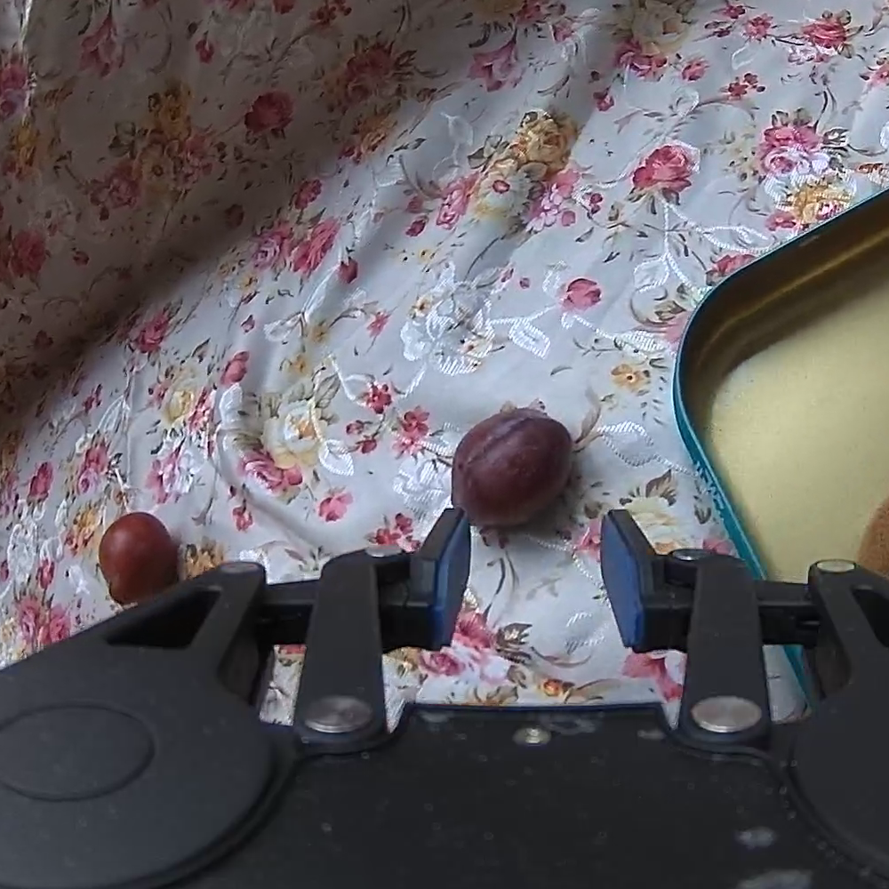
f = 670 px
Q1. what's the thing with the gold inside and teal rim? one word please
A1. tray

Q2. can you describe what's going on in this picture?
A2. a black gripper with two blue-padded fingers is open near a dark purple-red fruit on a white cloth with pink and yellow flowers. a smaller reddish-brown round item sits off to the left, and part of a gold tray with a teal edge is on the right.

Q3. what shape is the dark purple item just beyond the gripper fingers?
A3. it's a rounded, slightly oval shape.

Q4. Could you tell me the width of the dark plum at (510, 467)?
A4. Close to 3.6 cm.

